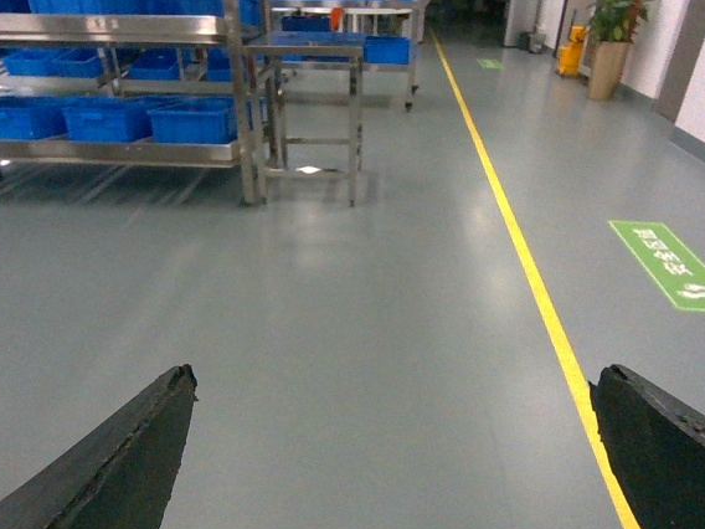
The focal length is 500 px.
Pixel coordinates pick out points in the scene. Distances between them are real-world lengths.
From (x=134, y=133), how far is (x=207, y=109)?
448mm

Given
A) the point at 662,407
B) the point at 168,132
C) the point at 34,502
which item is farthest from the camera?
the point at 168,132

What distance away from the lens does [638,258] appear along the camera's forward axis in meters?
2.17

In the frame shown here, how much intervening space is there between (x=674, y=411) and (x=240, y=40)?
2418 mm

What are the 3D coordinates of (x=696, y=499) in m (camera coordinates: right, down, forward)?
(0.052, 0.035, 0.075)

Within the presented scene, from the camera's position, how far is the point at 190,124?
230.0cm

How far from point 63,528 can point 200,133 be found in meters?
2.44

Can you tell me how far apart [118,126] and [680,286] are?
255.9cm

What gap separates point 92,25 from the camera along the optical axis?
2.06m

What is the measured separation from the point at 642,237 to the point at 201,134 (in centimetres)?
212.2

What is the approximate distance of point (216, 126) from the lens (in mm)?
2294

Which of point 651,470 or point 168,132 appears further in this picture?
point 168,132

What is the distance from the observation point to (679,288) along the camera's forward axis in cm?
197.5

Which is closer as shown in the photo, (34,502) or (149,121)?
(34,502)

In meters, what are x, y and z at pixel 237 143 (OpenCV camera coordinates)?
(-0.558, -0.589, 2.416)

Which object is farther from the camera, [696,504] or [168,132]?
[168,132]

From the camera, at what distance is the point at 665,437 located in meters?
0.08

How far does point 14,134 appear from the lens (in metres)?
2.35

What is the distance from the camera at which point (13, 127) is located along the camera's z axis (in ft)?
7.66

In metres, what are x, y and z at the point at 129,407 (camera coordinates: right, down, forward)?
(-0.038, 0.024, 0.083)

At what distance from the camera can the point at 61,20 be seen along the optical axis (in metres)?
2.05

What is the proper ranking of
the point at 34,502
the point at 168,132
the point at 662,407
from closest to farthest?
the point at 34,502 < the point at 662,407 < the point at 168,132
